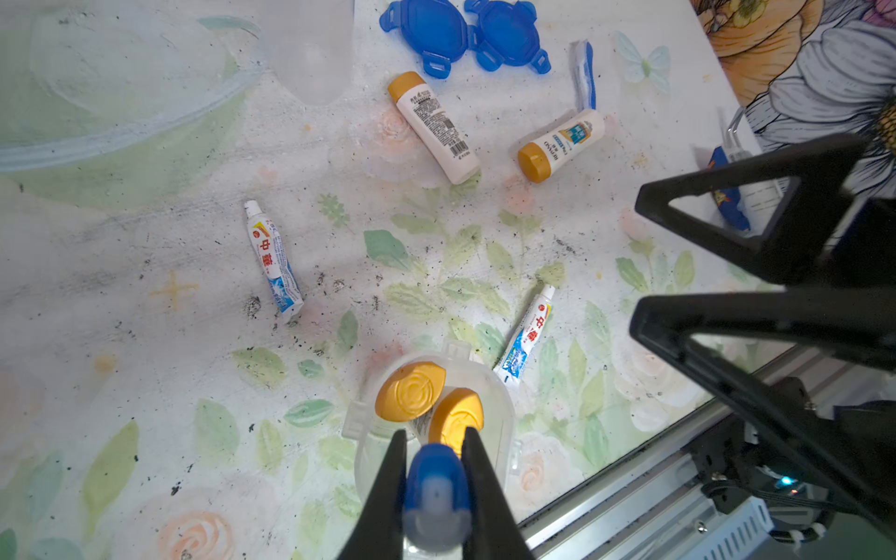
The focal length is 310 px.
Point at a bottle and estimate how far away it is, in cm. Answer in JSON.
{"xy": [412, 94], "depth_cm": 32.1}
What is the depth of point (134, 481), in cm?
21.9
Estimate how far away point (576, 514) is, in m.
0.294
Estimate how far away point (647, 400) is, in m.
0.343
